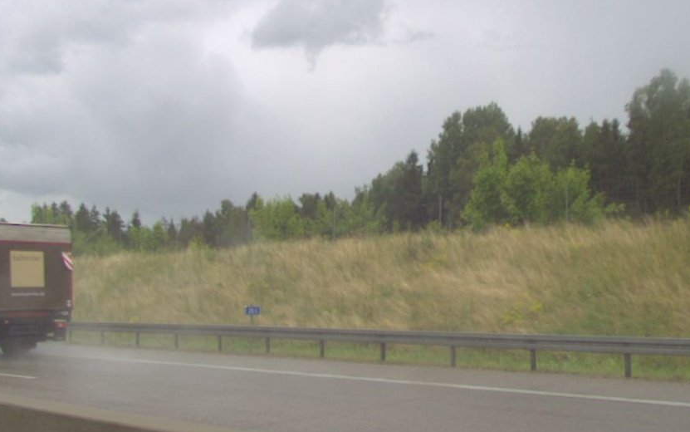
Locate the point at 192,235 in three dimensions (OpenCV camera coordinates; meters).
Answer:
(-6.97, 0.91, 37.97)

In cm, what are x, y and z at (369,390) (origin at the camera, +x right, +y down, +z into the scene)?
(39, 270, 1298)

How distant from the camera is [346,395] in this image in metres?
12.5

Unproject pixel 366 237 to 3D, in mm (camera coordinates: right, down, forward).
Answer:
(810, 790, 31133)

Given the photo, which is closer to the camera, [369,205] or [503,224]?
[503,224]

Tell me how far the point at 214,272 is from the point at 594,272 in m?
16.9

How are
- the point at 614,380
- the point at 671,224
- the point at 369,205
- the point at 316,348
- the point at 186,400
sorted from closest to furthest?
the point at 186,400 < the point at 614,380 < the point at 316,348 < the point at 671,224 < the point at 369,205

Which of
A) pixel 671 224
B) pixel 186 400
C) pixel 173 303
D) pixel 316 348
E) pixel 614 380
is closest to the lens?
pixel 186 400

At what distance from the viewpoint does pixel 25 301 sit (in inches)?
756

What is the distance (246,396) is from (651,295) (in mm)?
12091

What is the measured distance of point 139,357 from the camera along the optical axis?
17239 mm

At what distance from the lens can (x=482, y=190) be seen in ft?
100.0

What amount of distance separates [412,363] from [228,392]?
19.8 feet

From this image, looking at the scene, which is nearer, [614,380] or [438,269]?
[614,380]

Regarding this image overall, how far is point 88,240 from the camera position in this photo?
66.9 feet

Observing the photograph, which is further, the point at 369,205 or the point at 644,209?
the point at 369,205

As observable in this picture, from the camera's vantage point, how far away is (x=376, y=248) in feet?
97.8

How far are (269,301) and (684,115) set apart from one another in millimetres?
57328

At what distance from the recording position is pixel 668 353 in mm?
18027

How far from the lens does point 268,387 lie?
43.7 feet

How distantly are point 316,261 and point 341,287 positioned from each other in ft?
10.1

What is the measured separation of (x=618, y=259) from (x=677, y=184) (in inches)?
2150

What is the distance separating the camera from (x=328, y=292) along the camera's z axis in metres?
28.0
